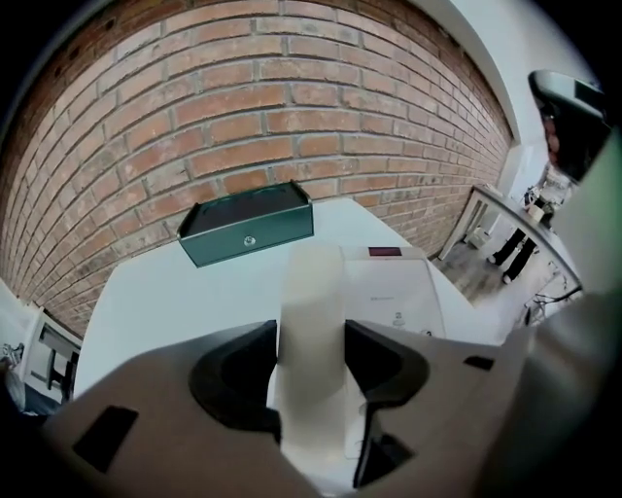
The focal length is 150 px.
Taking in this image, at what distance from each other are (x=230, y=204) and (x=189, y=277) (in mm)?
173

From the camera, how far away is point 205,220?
0.25m

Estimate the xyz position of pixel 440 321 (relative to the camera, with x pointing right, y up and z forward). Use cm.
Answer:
(12.8, -7.2, 10.9)

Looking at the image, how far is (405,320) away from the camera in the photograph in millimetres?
116

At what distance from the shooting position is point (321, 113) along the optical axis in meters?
0.27

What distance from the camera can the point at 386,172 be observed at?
17.00 inches

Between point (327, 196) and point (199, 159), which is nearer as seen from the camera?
point (199, 159)

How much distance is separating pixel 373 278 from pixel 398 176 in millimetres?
502

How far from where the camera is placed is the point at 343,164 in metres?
0.37

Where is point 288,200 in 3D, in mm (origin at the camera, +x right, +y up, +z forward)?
(-47, 96, 283)

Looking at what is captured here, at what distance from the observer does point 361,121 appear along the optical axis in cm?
30.2

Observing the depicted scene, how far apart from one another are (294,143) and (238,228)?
0.24 m

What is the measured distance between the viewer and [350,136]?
32.3 cm

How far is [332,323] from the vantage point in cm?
8.9

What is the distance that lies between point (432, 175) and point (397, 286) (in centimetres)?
70.3

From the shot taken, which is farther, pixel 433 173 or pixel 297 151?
pixel 433 173

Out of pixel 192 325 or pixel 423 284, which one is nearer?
pixel 423 284

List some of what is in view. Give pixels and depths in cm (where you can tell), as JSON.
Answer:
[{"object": "white tabletop", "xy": [175, 302]}, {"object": "telephone handset", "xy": [312, 302], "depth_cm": 9.6}]
